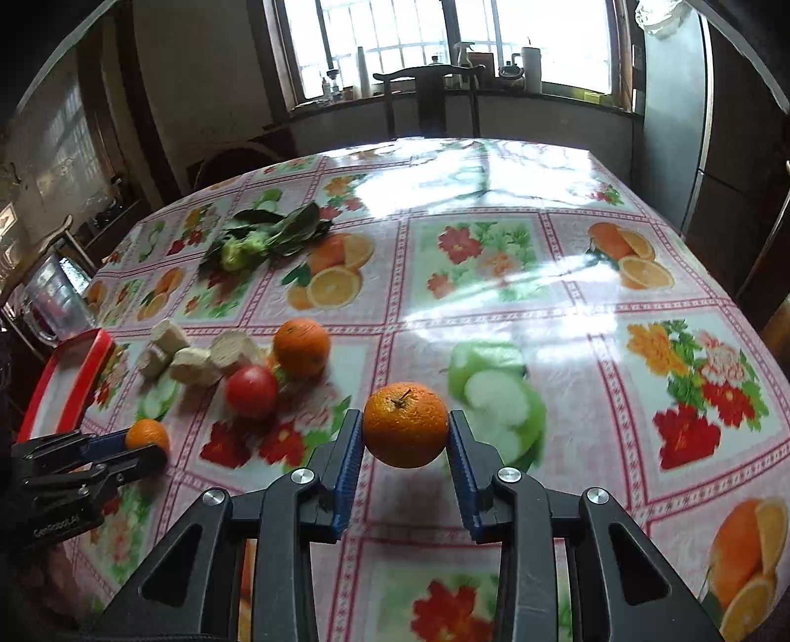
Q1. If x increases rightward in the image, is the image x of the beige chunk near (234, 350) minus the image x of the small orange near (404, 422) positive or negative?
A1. Negative.

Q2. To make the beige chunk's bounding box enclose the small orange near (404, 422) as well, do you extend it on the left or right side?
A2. Right.

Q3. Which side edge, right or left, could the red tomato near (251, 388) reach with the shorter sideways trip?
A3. Left.

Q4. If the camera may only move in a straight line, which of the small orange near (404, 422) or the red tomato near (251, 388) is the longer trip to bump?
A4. The red tomato.

